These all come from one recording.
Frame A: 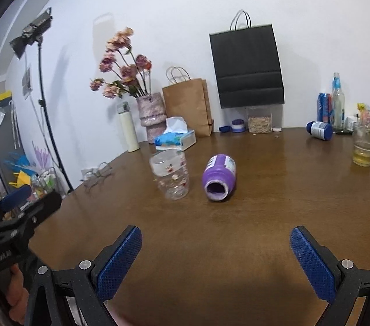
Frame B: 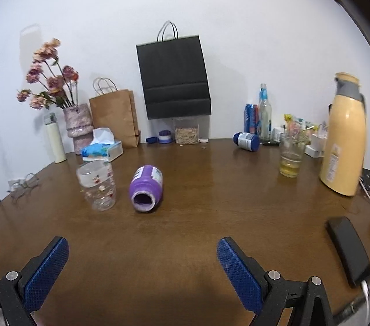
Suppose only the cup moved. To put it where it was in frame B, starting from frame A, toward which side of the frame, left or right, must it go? left
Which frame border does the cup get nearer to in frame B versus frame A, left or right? left
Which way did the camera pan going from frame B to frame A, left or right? left
